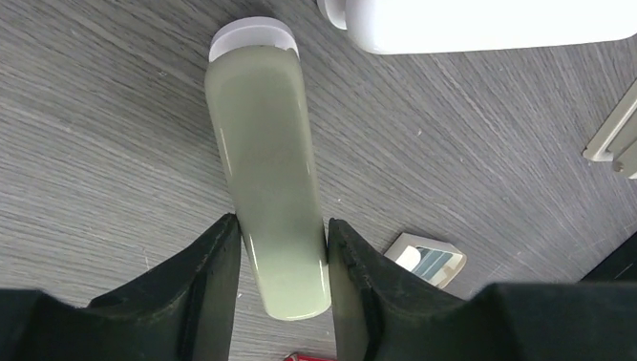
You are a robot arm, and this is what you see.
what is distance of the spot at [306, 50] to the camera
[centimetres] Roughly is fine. 15 centimetres or so.
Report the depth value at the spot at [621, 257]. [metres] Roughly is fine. Roughly 0.46 metres.
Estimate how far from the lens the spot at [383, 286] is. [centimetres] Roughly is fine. Its depth is about 8 centimetres.
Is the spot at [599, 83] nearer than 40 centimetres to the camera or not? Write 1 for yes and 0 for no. 1
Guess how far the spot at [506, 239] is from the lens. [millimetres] 331 millimetres from the camera.
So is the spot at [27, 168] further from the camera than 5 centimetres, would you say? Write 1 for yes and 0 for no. 1
